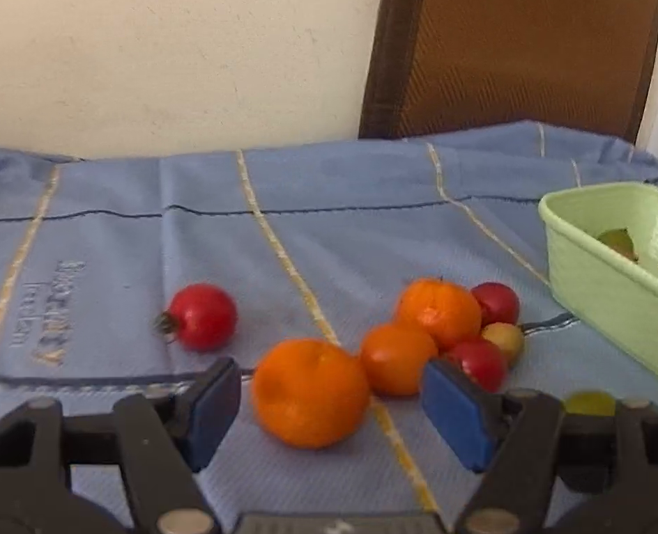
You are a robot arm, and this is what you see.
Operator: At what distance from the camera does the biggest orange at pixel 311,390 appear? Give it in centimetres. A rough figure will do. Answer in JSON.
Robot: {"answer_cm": 17}
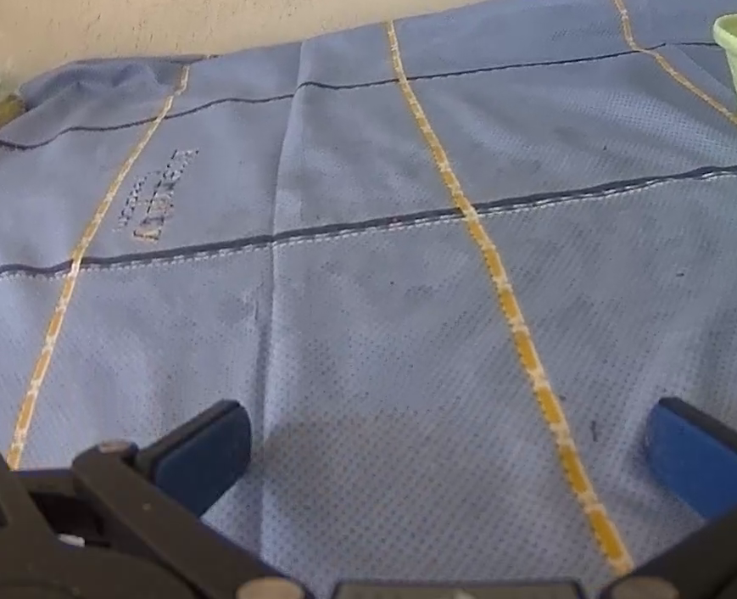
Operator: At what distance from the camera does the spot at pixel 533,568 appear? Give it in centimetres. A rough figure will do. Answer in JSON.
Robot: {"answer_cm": 12}
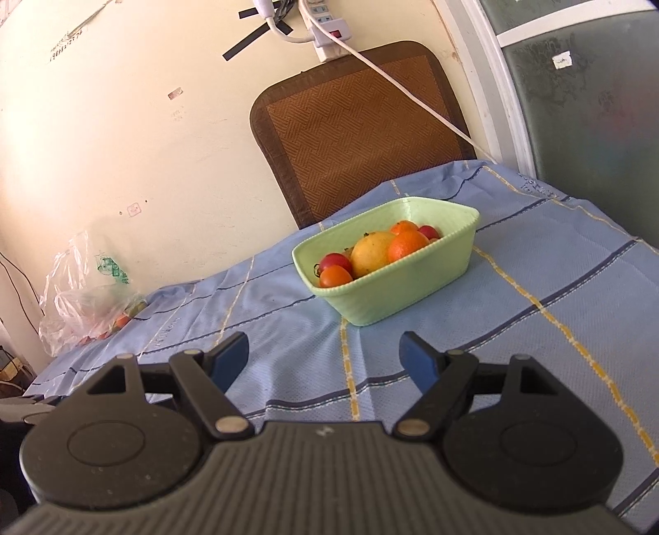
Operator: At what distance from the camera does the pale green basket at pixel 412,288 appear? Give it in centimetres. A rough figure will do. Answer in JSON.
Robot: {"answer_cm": 26}
